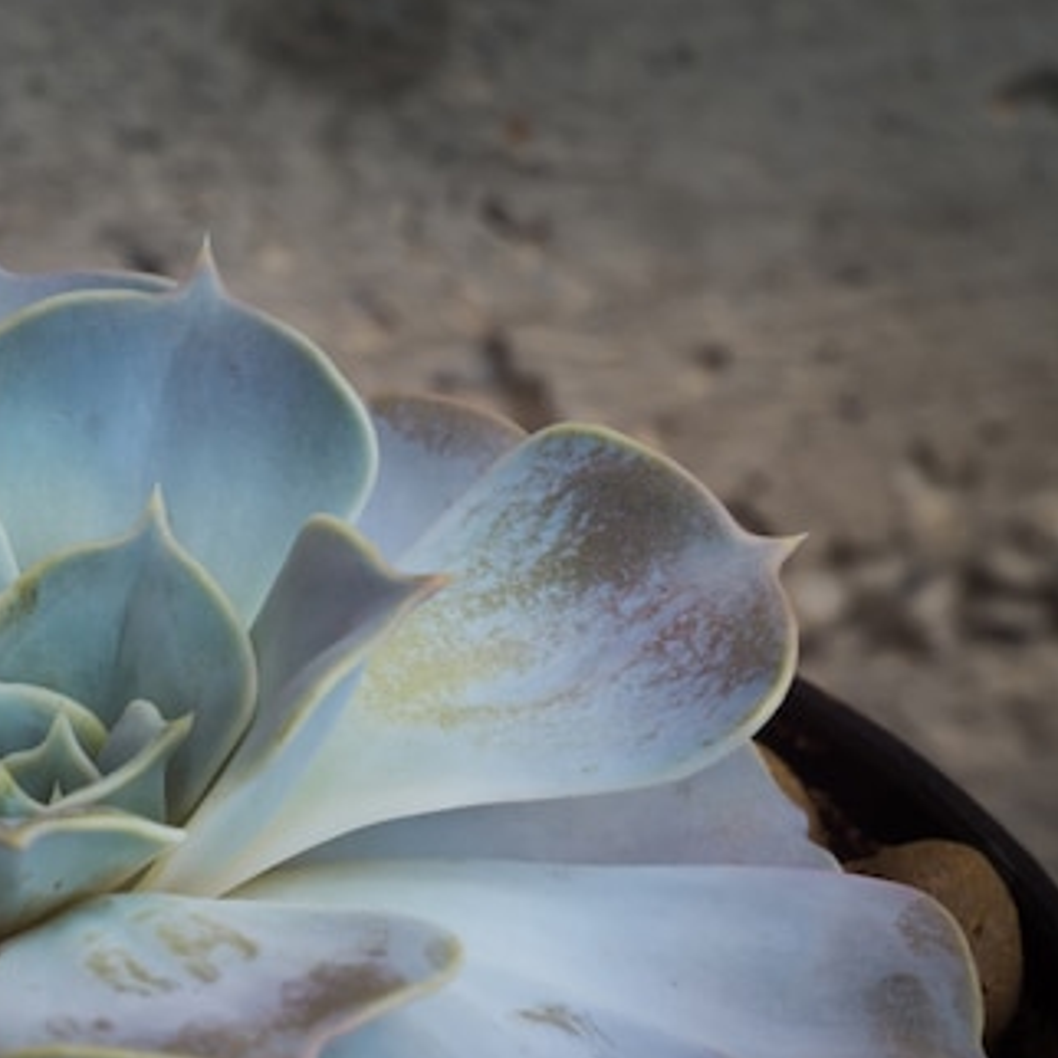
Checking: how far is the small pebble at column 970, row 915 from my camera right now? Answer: around 28.6 centimetres
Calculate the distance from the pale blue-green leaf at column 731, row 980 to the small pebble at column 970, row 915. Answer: around 4.4 centimetres
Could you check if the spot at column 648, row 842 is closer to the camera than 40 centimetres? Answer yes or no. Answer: yes
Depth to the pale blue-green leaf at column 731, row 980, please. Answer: around 25.2 centimetres
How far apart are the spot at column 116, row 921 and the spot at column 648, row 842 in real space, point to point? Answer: around 5.4 centimetres
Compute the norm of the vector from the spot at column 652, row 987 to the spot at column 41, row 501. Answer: around 6.3 centimetres
